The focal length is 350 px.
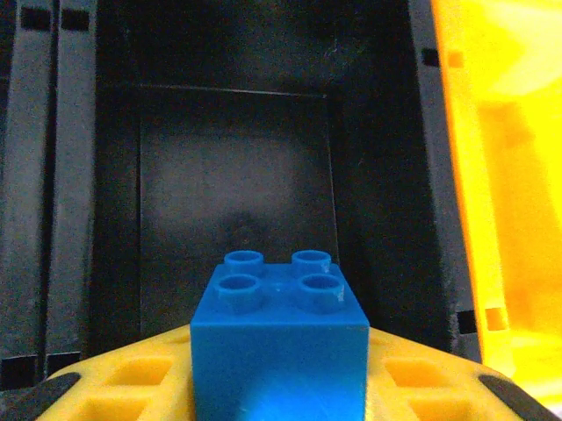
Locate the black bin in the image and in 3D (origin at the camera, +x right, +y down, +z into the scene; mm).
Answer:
(233, 185), at (-21, -14, 173)

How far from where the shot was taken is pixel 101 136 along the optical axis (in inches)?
3.77

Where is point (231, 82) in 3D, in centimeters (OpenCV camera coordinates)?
(-2.2, -6.6, 17.4)

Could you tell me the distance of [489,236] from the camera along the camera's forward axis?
4.39 inches

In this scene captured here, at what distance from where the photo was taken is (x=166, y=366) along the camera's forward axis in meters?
0.07

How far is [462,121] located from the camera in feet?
0.38

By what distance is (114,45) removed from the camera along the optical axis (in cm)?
11.6

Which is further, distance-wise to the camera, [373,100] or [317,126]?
[317,126]

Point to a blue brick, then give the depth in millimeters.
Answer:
(279, 342), 61 millimeters

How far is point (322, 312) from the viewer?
6.4 cm

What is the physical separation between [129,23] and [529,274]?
0.24 meters

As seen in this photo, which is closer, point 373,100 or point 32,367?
point 32,367

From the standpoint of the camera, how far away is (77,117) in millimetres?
89

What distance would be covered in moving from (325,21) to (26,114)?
108 mm

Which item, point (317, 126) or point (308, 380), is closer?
point (308, 380)

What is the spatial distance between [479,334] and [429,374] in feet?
0.15

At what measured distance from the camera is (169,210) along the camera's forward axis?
164 millimetres

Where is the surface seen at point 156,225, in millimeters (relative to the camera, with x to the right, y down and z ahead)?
(-55, 6, 161)

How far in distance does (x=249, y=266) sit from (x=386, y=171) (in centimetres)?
8.2
